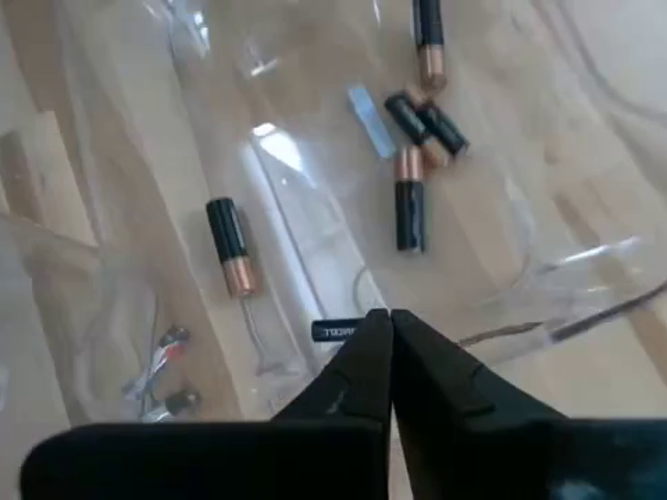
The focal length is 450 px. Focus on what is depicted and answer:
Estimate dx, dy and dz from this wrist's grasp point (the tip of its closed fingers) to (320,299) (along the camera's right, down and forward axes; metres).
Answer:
(-0.021, 0.005, 0.113)

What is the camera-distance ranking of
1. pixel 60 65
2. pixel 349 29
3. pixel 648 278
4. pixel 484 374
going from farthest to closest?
pixel 60 65
pixel 349 29
pixel 648 278
pixel 484 374

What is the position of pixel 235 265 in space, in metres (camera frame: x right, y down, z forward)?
(-0.048, 0.008, 0.227)

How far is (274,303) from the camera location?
0.226 metres

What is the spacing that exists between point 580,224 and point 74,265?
0.262 metres

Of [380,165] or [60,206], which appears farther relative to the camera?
[60,206]

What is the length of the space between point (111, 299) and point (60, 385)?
0.168 feet

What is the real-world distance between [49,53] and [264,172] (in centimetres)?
16.7

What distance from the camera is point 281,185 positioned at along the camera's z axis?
9.36 inches

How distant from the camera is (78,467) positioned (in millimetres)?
36

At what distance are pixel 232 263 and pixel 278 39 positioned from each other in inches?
5.10

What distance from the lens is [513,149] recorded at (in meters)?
0.217

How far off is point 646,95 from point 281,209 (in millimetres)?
187

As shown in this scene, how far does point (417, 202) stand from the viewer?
21.6 cm

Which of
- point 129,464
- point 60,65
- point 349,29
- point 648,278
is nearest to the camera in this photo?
point 129,464

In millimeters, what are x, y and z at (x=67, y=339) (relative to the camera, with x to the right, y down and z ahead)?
(-141, 48, 245)

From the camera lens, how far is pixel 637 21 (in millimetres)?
216

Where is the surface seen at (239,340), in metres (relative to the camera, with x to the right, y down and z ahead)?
(-0.046, 0.045, 0.226)

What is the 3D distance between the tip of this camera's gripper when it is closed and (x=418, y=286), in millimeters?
109

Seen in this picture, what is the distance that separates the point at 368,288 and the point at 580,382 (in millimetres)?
103

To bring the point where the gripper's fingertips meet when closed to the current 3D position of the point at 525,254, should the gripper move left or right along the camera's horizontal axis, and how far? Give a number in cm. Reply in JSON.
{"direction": "right", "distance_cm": 7.5}

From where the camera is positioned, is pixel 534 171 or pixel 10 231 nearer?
pixel 534 171

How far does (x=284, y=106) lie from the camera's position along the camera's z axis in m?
0.246

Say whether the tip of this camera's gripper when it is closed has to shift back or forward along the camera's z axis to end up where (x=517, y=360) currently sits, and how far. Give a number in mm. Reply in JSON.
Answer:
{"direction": "forward", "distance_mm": 91}

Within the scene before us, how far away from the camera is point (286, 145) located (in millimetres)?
241

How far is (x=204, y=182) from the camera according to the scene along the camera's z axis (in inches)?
9.71
